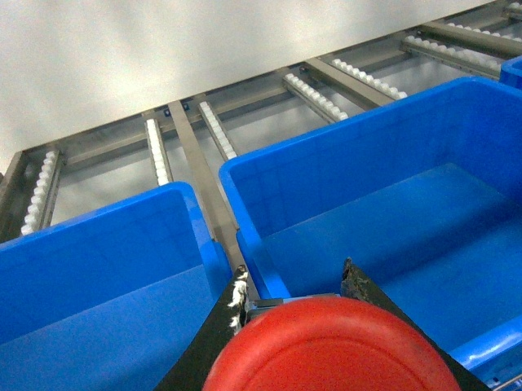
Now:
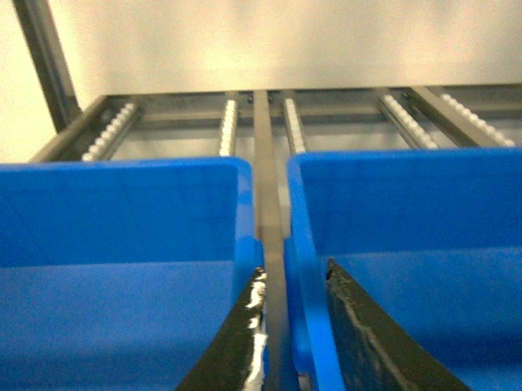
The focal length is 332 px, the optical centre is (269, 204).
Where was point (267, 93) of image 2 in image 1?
[180, 103]
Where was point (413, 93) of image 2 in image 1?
[309, 66]
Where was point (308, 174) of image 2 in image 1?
[238, 176]
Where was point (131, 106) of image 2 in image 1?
[52, 154]
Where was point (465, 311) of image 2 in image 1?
[388, 238]
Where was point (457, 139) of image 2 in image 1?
[354, 98]
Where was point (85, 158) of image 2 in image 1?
[27, 220]
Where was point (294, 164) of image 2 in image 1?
[225, 171]
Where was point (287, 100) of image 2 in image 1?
[201, 104]
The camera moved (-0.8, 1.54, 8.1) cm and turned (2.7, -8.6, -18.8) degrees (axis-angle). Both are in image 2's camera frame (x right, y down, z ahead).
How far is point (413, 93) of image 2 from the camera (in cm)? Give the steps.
Match in image 1: (309, 66)
Lens distortion: small
Without the rotation = (309, 66) rotated by (-2.7, 8.6, 18.8) degrees = (400, 107)
Parallax in y = 107 - 93 = 14 px
Pixels from centre = 107 - 204 = -97 px
Depth = (focal length · move down - pixels from centre · move ahead) / parallax = (332 · 1.54 - (-97) · 8.1) / 14 = (511.28 - (-785.7)) / 14 = 1296.98 / 14 = 92.6 cm
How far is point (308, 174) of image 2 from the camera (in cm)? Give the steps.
Match in image 1: (238, 176)
Lens distortion: small
Without the rotation = (238, 176) rotated by (-2.7, 8.6, 18.8) degrees = (295, 191)
Parallax in y = 191 - 174 = 17 px
Pixels from centre = 191 - 204 = -13 px
Depth = (focal length · move down - pixels from centre · move ahead) / parallax = (332 · 1.54 - (-13) · 8.1) / 17 = (511.28 - (-105.3)) / 17 = 616.58 / 17 = 36.3 cm
